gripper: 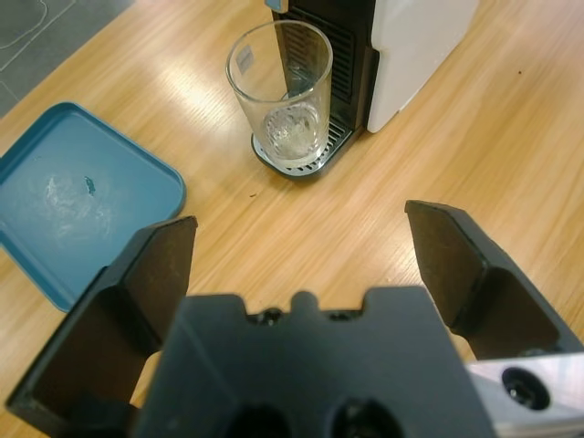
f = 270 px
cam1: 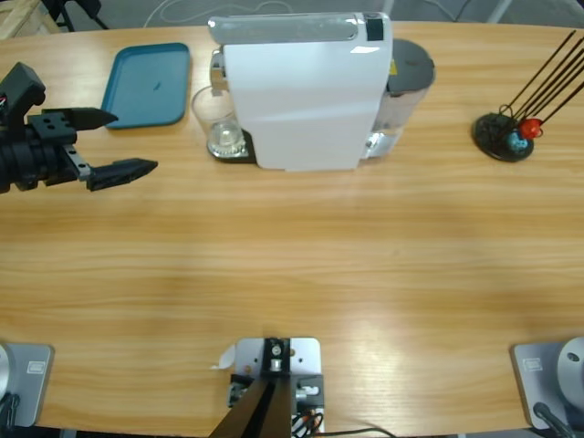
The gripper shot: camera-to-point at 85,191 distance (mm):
298
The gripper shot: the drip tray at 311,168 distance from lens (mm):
254
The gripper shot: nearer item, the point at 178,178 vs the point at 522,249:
point at 522,249
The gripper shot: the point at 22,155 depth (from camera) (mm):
322
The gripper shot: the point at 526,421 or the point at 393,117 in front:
point at 526,421
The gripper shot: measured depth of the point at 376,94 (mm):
225
